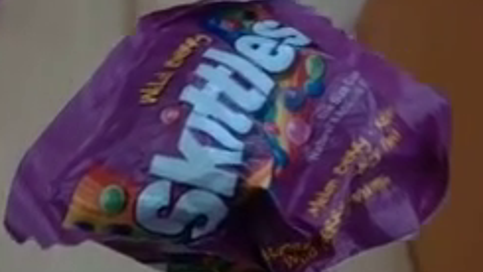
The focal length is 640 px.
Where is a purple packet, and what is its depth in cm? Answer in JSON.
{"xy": [229, 144], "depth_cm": 9.4}
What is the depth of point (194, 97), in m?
0.099
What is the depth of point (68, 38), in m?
0.341
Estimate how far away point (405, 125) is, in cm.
10.7
